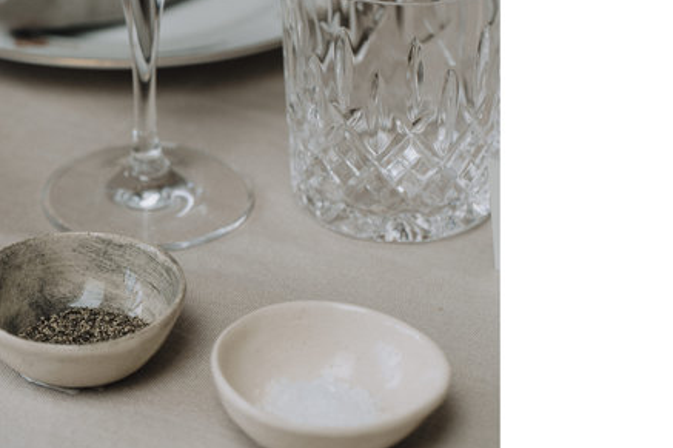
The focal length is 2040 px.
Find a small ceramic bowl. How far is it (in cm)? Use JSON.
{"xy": [327, 379], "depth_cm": 63.0}
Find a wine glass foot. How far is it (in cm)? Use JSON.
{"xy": [151, 200], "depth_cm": 72.9}
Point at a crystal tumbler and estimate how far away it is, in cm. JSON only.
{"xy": [391, 66], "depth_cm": 67.6}
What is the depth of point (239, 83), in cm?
79.7
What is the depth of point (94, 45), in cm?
78.9
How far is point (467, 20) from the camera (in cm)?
67.4
